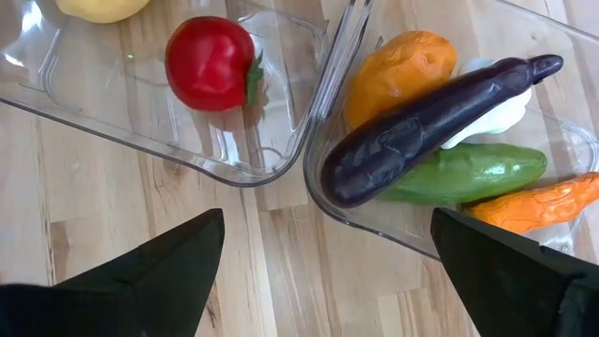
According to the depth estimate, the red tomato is 0.21 metres from the camera.
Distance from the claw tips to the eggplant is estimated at 0.11 metres.
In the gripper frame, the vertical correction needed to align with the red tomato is 0.05 metres up.
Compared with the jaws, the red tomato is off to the left.
